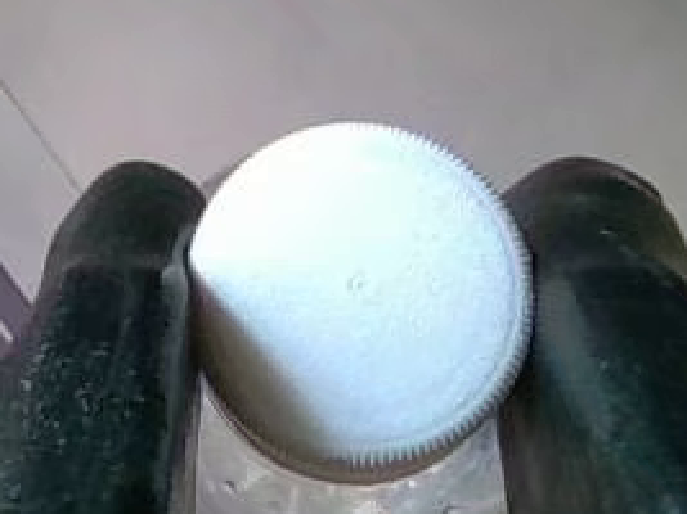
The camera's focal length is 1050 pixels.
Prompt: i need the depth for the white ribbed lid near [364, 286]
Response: 81 mm

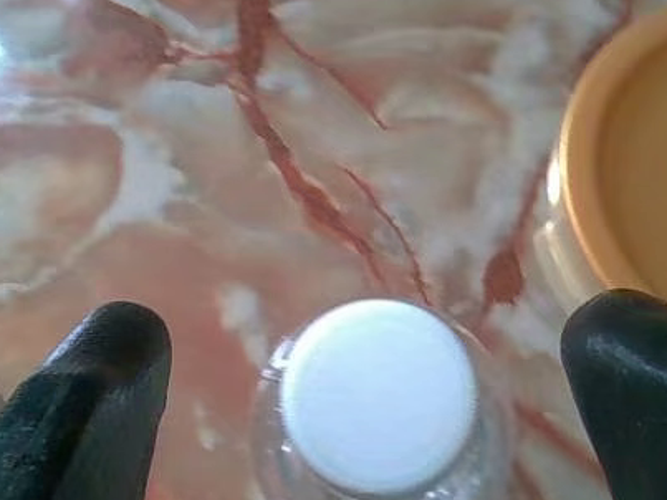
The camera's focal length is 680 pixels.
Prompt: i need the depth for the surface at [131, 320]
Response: 94 mm

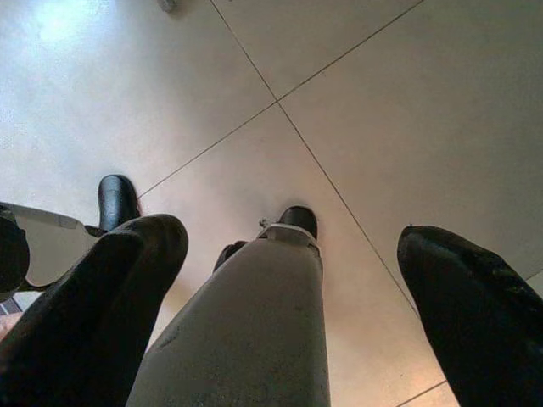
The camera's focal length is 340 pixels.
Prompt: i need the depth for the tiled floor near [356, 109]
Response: 570 mm

